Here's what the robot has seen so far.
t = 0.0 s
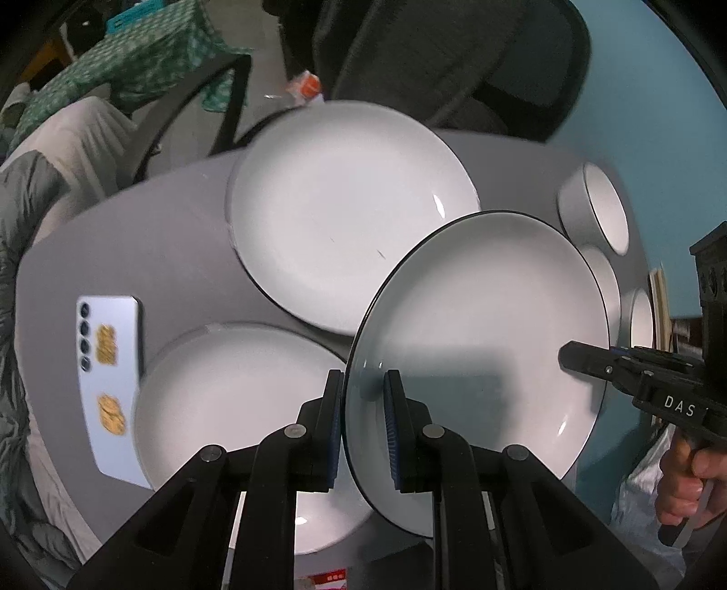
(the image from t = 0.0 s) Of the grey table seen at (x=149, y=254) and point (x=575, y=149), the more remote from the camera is point (x=575, y=149).
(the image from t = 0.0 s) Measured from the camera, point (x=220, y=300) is 18.7 centimetres away.
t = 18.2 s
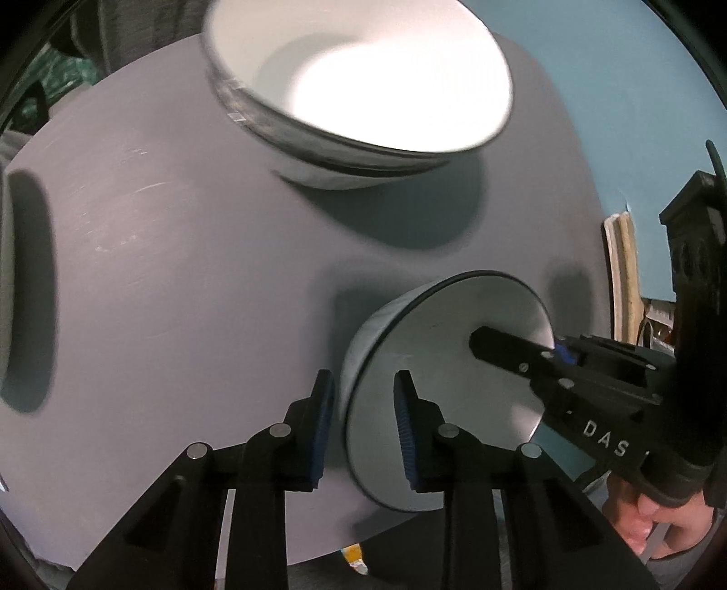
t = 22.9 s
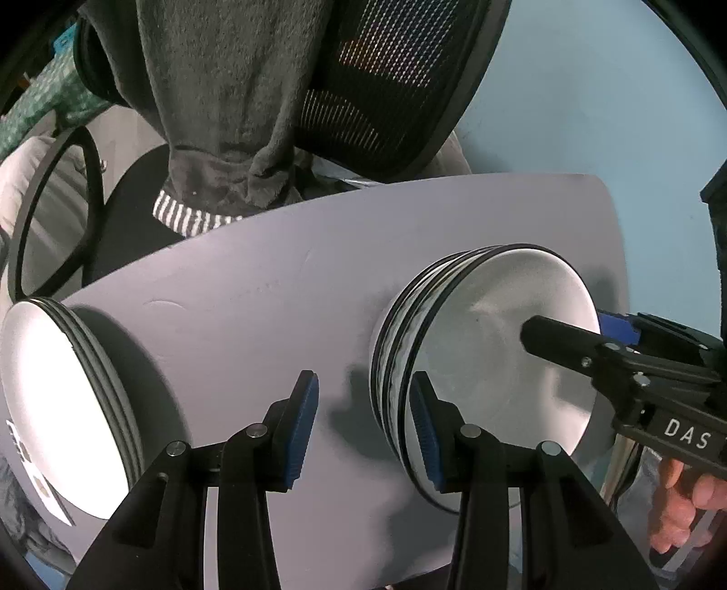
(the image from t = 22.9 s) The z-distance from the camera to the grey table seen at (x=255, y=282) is 15.6 centimetres.
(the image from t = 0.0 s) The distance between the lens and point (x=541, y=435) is 13.9 centimetres.
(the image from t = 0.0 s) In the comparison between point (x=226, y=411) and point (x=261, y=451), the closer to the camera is point (x=261, y=451).
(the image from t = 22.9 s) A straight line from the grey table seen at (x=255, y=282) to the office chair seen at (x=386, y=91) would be 17.3 centimetres long.
